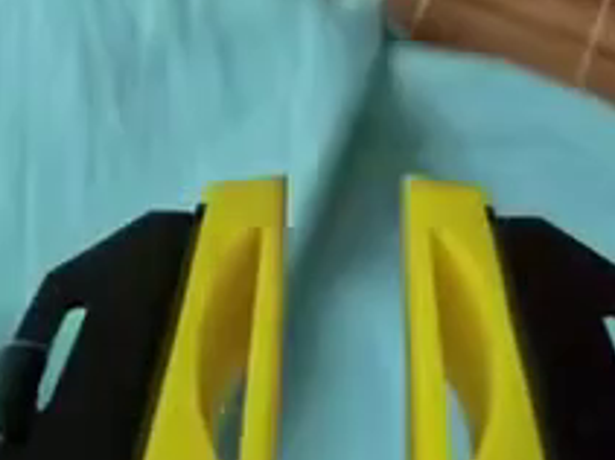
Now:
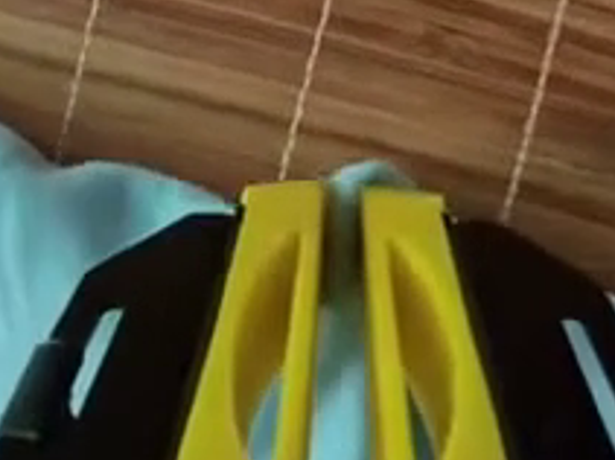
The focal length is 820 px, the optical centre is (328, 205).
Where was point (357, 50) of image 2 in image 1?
out of view
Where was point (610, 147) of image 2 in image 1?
out of view
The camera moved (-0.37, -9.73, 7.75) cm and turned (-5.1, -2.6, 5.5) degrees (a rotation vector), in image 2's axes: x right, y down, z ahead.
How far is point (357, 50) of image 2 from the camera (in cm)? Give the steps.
Match in image 1: out of view, so can't triangulate
Depth ≈ 18.4 cm
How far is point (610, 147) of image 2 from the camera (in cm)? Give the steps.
Match in image 1: out of view, so can't triangulate
Depth ≈ 18.3 cm
